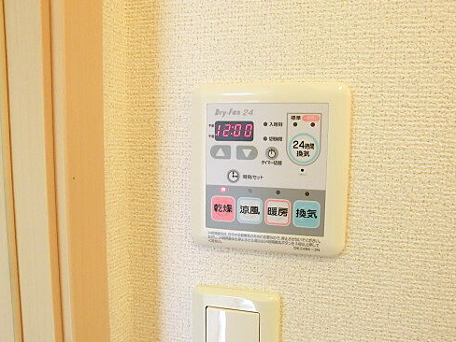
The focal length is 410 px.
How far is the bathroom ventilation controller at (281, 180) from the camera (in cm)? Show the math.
Endpoints: (271, 82), (272, 253)
Physical size ≈ 12.1 cm
Size in the image = √((272 − 271)² + (253 − 82)²) = 171 px
Distance = focal length × physical size / size in the image = 410 × 12.1 / 171 = 29.0 cm
